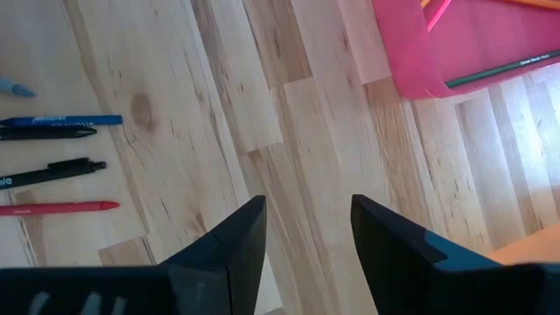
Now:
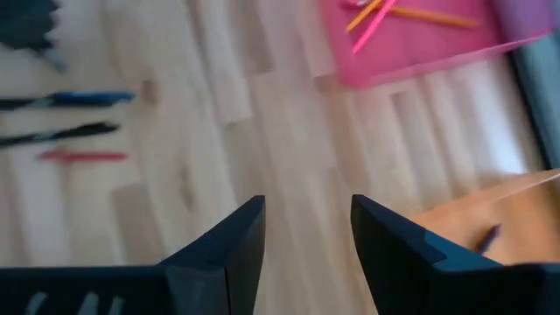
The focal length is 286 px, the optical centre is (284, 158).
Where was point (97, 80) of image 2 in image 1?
[68, 99]
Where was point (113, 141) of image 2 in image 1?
[98, 183]
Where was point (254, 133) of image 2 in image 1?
[286, 163]
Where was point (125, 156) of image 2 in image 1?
[115, 203]
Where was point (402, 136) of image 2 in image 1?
[470, 157]
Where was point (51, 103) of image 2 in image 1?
[5, 133]
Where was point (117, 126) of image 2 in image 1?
[102, 164]
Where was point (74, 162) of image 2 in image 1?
[45, 216]
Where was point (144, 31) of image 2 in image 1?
[129, 25]
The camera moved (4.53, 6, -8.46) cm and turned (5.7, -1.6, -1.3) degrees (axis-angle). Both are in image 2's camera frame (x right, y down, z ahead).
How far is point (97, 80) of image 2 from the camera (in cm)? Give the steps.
Same point in image 1: (68, 99)
Lens distortion: small
Corrected for the turn = (68, 99) rotated by (-5.7, 1.6, 1.3) degrees = (85, 124)
Shift in y = 124 − 80 = 44 px
Pixels from centre = 124 − 158 = -34 px
Depth = (focal length × move down − pixels from centre × move ahead) / shift = (286 × 6 − (-34) × (-8.46)) / 44 = (1716 − 287.64) / 44 = 1428.36 / 44 = 32.5 cm
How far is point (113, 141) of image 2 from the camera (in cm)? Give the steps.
Same point in image 1: (98, 183)
Lens distortion: small
Corrected for the turn = (98, 183) rotated by (-5.7, 1.6, 1.3) degrees = (106, 207)
Shift in y = 207 − 141 = 66 px
Pixels from centre = 207 − 158 = 49 px
Depth = (focal length × move down − pixels from centre × move ahead) / shift = (286 × 6 − 49 × (-8.46)) / 66 = (1716 − (-414.54)) / 66 = 2130.54 / 66 = 32.3 cm
